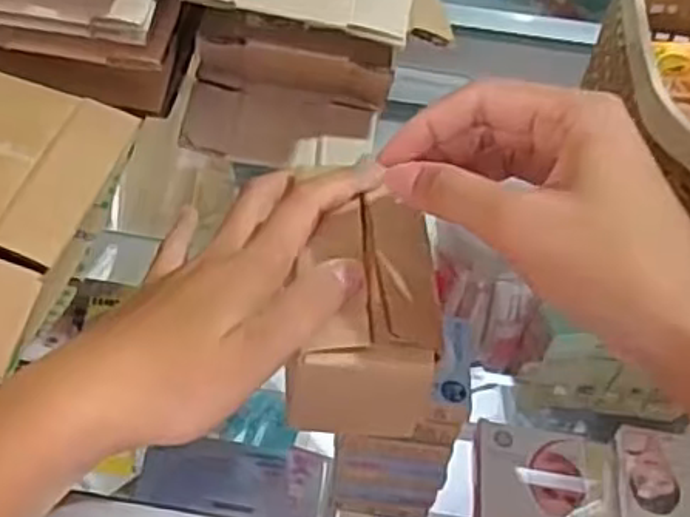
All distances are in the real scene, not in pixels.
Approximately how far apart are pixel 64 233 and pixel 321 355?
0.395 feet

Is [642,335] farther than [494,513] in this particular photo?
No

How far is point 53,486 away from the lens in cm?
28.0

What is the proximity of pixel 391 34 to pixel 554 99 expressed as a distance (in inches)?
4.60

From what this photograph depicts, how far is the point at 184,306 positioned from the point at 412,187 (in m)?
0.093

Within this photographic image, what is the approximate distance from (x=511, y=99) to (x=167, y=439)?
165 millimetres

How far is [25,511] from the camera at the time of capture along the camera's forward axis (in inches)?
10.87

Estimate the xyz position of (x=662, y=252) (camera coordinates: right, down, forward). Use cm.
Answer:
(9.2, -0.2, 26.6)

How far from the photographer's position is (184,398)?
0.295 metres

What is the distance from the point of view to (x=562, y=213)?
27.0 cm

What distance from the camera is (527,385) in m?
0.632

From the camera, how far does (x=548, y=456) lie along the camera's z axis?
1.923ft

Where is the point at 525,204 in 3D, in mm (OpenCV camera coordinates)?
(55, -16, 275)

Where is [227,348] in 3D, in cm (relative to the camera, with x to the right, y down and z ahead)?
(-4.1, 3.1, 29.9)

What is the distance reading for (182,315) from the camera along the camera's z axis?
310 millimetres

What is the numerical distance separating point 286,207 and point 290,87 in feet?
0.474

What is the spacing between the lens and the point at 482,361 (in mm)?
643

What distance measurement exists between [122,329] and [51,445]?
0.050 metres

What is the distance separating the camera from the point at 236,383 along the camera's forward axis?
0.983ft
